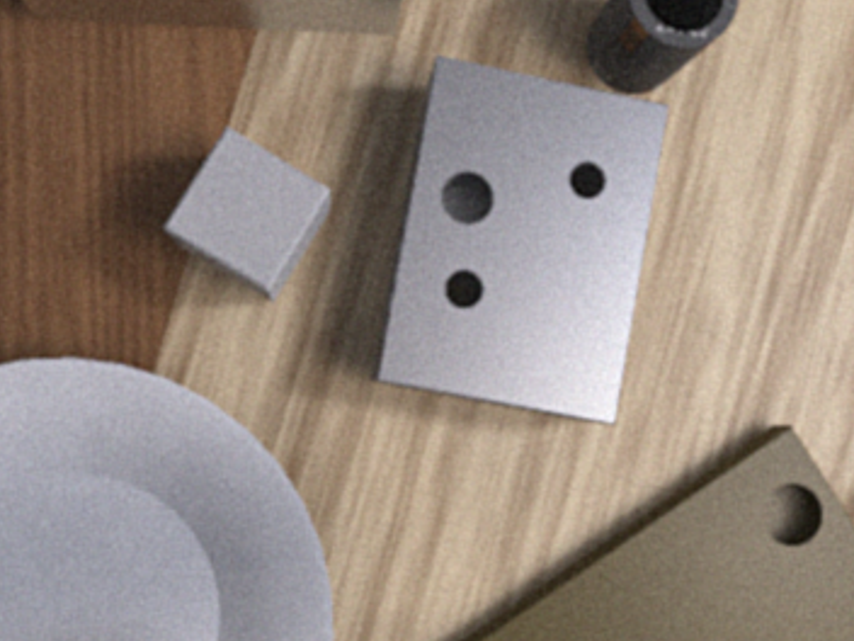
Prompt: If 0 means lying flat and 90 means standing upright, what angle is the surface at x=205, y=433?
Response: About 25 deg.

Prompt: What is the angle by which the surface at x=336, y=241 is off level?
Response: About 0 deg.

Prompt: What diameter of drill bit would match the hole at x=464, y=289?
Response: About 0.011 m.

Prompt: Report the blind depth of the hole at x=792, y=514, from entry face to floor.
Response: About 0.009 m.

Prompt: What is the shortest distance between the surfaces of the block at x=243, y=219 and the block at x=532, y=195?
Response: About 0.022 m.

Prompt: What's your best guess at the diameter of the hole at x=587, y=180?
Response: About 0.011 m.

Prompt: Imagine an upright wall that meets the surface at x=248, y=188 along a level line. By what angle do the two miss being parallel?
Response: About 90 deg.

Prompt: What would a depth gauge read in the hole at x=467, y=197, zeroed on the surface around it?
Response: About 0.018 m.

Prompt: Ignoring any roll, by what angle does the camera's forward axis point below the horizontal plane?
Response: About 82 deg.

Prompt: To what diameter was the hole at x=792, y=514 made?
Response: About 0.019 m.

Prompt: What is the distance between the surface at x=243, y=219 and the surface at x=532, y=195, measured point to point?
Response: About 0.080 m.

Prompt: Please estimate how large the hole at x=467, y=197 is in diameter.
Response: About 0.015 m.

